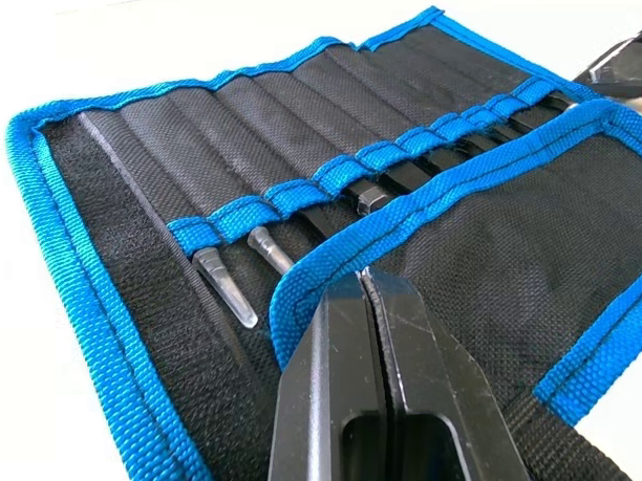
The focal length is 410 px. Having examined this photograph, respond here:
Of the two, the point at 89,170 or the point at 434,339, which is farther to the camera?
the point at 89,170

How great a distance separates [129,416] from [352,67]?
0.524 feet

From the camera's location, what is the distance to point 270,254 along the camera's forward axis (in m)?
0.104

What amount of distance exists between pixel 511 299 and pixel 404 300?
4.2 cm

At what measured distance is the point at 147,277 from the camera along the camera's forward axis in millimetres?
99

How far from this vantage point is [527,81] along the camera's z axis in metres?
0.183

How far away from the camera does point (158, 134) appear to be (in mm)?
135

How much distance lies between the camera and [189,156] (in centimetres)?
12.8

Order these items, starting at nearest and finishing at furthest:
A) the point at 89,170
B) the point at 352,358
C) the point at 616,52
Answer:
the point at 352,358 < the point at 89,170 < the point at 616,52

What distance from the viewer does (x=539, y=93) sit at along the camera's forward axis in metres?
0.174

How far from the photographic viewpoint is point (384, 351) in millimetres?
66

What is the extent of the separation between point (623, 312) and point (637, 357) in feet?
0.038

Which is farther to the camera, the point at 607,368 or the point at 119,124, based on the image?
the point at 119,124

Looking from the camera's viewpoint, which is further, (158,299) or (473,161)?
(473,161)

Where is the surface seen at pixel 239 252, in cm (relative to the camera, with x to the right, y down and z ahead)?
(-2.1, 0.3, 10.5)

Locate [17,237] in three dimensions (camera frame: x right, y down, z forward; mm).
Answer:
(-92, -1, 124)

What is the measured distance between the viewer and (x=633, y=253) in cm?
11.9

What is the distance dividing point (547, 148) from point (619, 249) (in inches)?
1.81

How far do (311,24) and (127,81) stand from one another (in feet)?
0.325

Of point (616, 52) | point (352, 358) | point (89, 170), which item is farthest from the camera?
point (616, 52)

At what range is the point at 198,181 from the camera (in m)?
0.121

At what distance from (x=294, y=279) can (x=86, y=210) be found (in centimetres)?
6.2

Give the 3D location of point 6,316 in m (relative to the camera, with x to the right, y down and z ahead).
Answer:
(-0.082, 0.020, 0.107)
